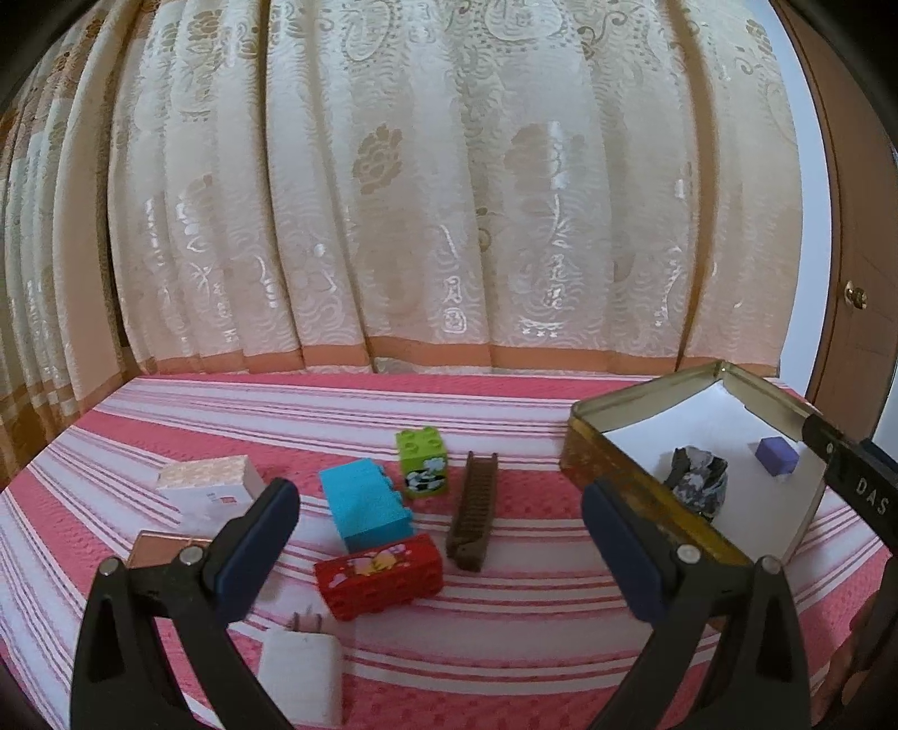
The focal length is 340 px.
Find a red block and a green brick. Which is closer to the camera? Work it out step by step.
Red block: at (369, 581), depth ≈ 14.0 cm
Green brick: at (422, 450), depth ≈ 22.5 cm
Comparison: 14.0 < 22.5
Closer to the camera: red block
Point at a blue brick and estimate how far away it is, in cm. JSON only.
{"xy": [369, 513], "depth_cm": 18.1}
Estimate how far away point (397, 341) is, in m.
0.434
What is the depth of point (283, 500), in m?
0.092
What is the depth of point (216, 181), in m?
0.305
